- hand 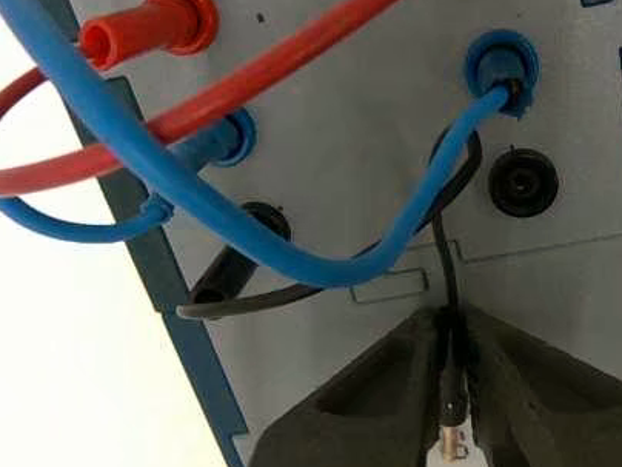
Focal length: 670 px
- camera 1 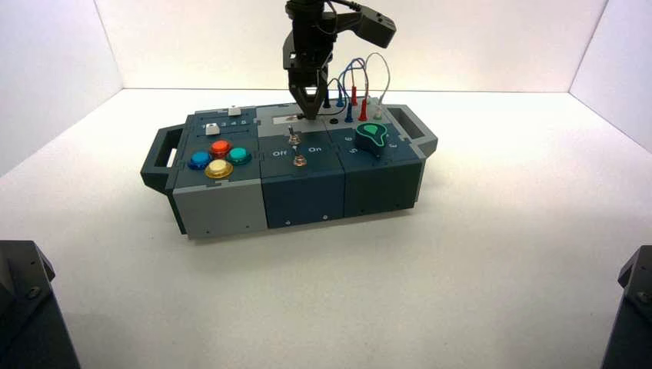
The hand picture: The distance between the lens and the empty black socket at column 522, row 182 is 13.1 centimeters.
